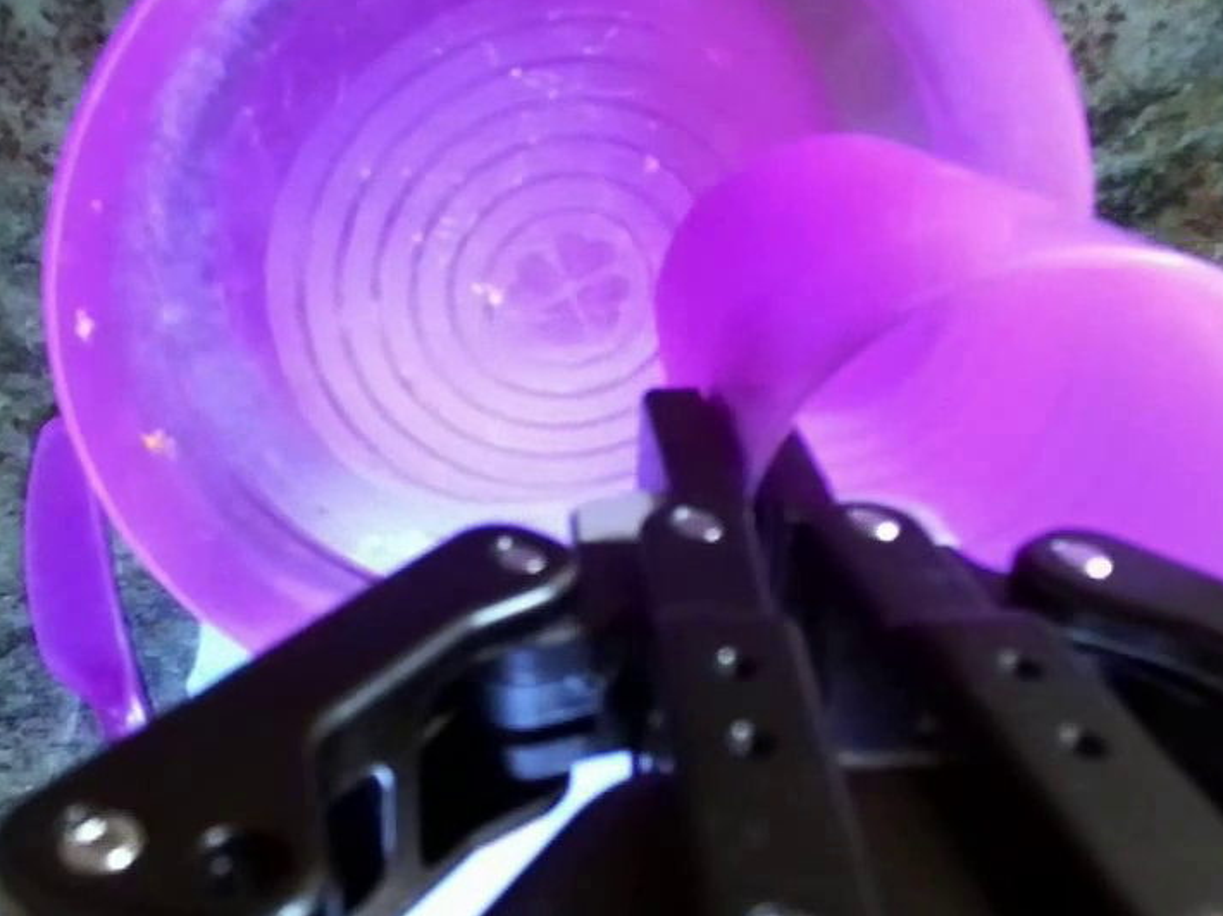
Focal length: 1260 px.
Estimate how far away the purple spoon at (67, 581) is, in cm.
31.1
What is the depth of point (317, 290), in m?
0.235
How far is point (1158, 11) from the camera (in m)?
0.282
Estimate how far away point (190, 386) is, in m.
0.235
